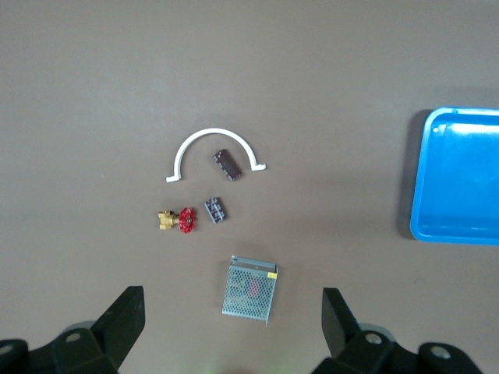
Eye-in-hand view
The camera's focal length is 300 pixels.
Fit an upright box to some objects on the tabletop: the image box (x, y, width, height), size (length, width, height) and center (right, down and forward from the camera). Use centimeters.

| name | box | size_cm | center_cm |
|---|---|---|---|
| black terminal block | [213, 149, 29, 33] | [6.2, 3.0, 2.8] | [-4.2, -4.5, 60.5] |
| brass valve | [158, 207, 38, 27] | [7.2, 4.8, 4.5] | [-14.9, 6.6, 61.8] |

